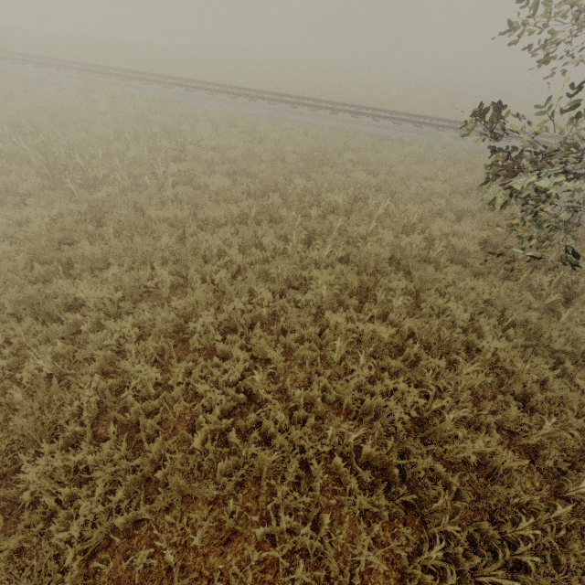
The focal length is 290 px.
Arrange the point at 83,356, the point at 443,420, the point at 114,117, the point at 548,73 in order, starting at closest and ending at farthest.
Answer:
the point at 443,420 → the point at 83,356 → the point at 114,117 → the point at 548,73

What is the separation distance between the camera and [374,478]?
145 inches

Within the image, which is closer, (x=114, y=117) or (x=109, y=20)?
(x=114, y=117)

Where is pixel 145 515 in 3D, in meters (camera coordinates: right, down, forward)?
(-1.55, 2.36, 3.10)

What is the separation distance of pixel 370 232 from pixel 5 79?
1959 cm

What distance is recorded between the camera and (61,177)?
7.56 metres

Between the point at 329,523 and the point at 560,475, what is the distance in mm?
3173

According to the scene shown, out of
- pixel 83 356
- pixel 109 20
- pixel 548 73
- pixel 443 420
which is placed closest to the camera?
pixel 443 420

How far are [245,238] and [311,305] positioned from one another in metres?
2.54

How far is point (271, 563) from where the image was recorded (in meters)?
3.11

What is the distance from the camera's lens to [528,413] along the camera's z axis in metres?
4.31

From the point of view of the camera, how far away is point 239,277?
5859 mm

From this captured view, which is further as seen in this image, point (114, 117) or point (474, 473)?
point (114, 117)

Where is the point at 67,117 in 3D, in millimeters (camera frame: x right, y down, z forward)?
(-8726, -6779, 11328)

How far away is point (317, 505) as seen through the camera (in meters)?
3.52

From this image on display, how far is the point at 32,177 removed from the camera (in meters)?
7.25

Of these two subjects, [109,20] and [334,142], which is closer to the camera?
[334,142]

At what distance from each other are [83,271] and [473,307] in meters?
7.74

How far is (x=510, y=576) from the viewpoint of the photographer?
275 cm

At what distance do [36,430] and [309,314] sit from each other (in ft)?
13.7

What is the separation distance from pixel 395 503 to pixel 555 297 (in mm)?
5361
